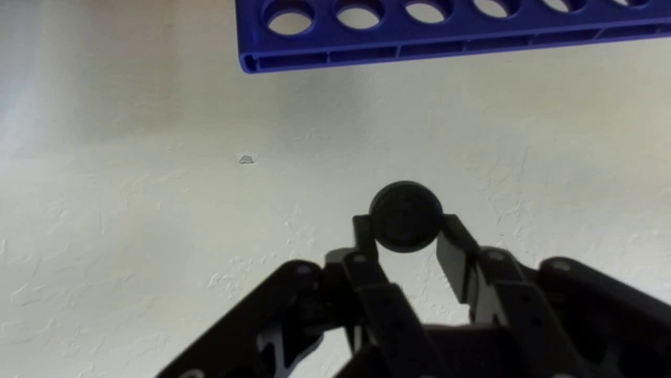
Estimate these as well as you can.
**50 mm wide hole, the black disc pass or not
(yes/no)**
Yes

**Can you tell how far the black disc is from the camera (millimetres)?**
157 mm

